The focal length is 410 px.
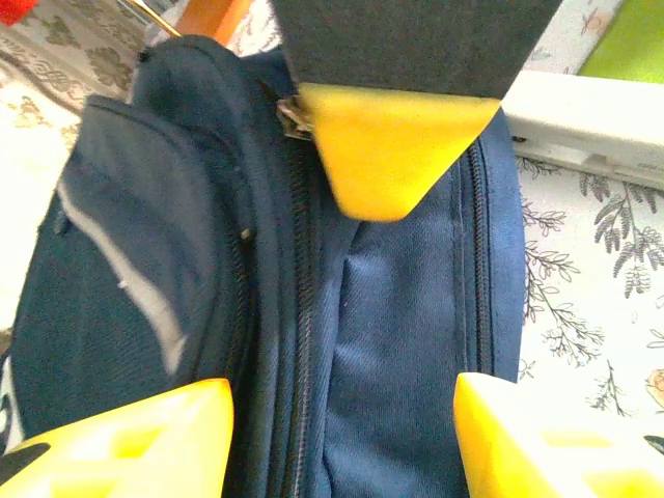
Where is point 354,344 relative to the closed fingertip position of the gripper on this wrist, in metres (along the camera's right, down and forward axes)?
(0.004, -0.005, 0.032)

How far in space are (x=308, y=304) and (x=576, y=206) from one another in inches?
6.64

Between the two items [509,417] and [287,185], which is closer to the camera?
[509,417]

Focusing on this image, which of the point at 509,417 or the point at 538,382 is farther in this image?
the point at 538,382

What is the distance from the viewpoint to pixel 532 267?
0.673 feet

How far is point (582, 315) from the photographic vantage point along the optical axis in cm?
18.6

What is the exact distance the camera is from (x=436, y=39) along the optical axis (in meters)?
0.061

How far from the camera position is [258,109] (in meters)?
0.101

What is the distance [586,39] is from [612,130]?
93mm

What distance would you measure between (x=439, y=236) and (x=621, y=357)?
10.9 centimetres

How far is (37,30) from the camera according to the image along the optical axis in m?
0.536

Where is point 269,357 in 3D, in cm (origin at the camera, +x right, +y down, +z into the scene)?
(-1.6, 2.5, 9.5)

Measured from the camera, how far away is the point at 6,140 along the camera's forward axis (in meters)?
0.483

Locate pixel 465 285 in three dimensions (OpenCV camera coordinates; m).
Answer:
(0.043, 0.012, 0.134)

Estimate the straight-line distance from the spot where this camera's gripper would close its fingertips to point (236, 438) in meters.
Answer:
0.029

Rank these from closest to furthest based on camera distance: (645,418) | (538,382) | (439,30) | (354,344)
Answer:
(439,30) < (354,344) < (645,418) < (538,382)

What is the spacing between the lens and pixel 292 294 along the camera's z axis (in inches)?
3.80

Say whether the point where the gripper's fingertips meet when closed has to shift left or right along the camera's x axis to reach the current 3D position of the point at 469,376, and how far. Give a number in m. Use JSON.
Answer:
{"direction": "right", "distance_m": 0.027}

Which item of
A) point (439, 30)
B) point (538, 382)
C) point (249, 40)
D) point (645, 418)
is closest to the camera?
point (439, 30)

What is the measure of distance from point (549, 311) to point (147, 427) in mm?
184

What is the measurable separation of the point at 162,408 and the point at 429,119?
0.072 metres

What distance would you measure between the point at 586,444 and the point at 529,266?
0.500 ft

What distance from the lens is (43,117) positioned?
1.709ft

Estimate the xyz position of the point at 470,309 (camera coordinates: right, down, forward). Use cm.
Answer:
(4.5, 2.0, 13.3)

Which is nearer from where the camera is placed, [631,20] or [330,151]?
[330,151]

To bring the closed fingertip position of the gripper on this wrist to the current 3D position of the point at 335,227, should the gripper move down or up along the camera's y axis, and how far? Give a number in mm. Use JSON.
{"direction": "up", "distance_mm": 40}

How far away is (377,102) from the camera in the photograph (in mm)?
68
